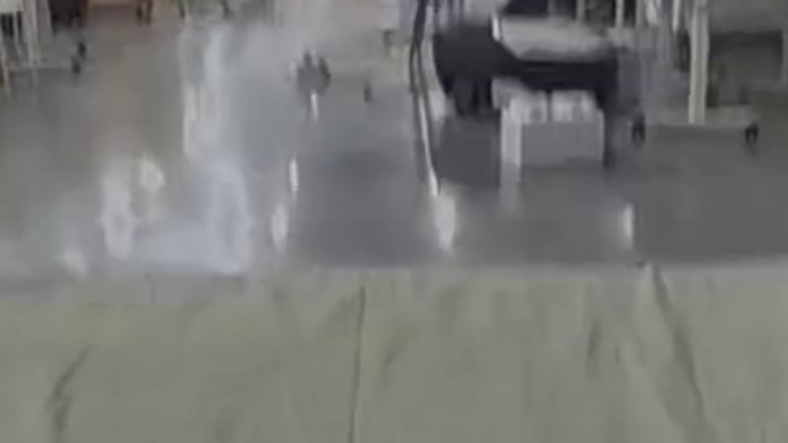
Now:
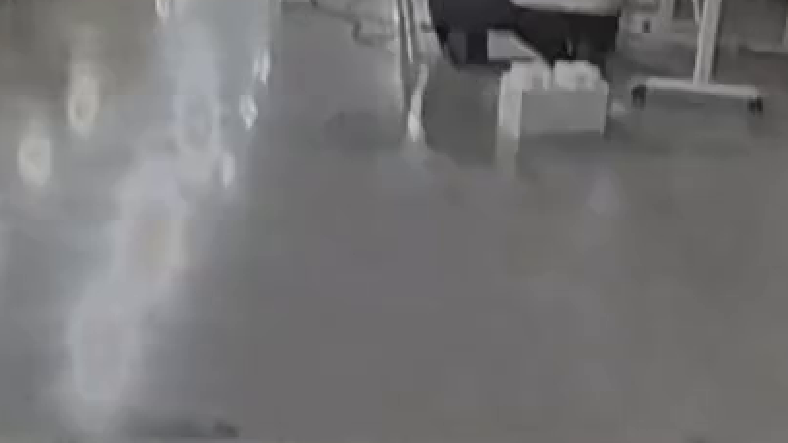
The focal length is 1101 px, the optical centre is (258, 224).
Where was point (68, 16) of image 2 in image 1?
[94, 102]
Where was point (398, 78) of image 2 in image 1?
[411, 138]
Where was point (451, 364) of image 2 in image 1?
hidden
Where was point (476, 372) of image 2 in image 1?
hidden
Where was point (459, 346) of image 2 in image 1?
hidden
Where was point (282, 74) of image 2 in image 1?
[297, 138]
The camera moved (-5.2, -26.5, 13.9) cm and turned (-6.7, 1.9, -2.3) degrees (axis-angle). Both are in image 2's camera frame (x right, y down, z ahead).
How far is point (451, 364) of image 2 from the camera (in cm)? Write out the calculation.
Same point in image 1: hidden, so can't triangulate
Estimated depth ≈ 207.2 cm
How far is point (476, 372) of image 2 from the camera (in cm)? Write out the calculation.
Same point in image 1: hidden, so can't triangulate
Estimated depth ≈ 205.5 cm
